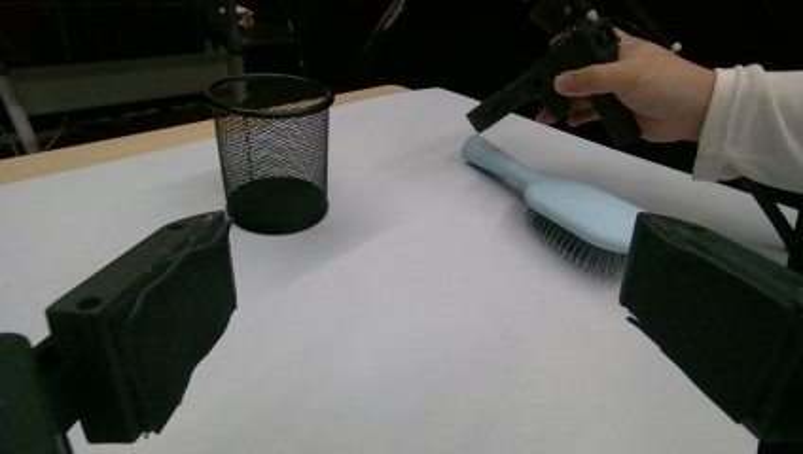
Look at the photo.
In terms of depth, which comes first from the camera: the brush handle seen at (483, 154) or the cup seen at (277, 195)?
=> The cup is nearer.
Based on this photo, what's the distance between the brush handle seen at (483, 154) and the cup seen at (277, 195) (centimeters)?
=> Around 23 cm.
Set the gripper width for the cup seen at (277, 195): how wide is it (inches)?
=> roughly 3 in
